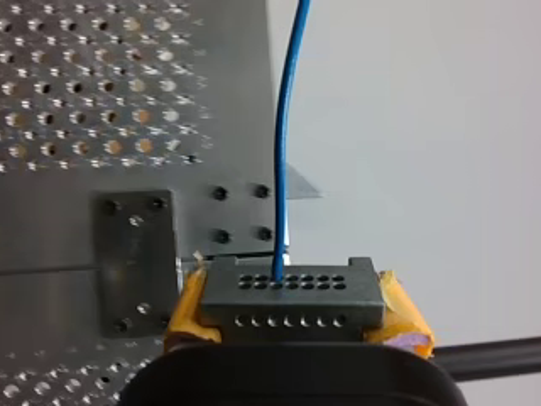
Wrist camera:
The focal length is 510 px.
**What's the z-distance of the surface at (x=215, y=24) from the camera, in cm?**
35.3

**Roughly how far is the surface at (x=487, y=54) from the surface at (x=403, y=146) in the actual scene, in cm?**
9.6

**Can you estimate how far the surface at (x=311, y=168) is from the surface at (x=88, y=27), in cm?**
17.9

**The surface at (x=88, y=27) — depth, in cm?**
34.4

**How far does the surface at (x=487, y=54) lie from the point of view of this shot, in cm?**
39.0

**Need depth of the surface at (x=267, y=192) from the camera. (Unit: cm)**
35.9

**Quick one: depth of the surface at (x=311, y=168), in cm?**
37.9

